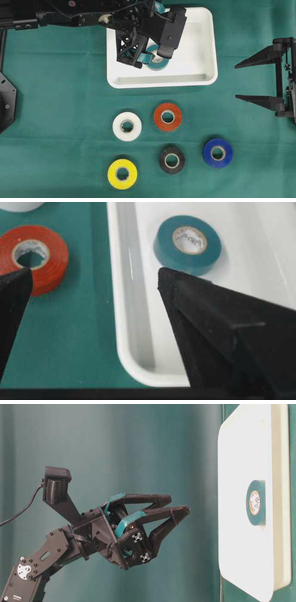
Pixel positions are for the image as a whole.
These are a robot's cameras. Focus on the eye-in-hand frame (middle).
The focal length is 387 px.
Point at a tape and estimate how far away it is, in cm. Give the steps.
Position in the image: (168, 253)
Endpoints: (156, 234), (219, 254)
Apparent size = √((219 - 156)² + (254 - 234)²) = 66 px
Physical size ≈ 6.8 cm
Depth = focal length · physical size / apparent size = 387 · 6.8 / 66 = 39.9 cm
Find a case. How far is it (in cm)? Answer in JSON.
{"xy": [117, 232], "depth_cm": 37.7}
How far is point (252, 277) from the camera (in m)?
0.419
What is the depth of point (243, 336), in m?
0.081
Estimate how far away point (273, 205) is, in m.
0.461
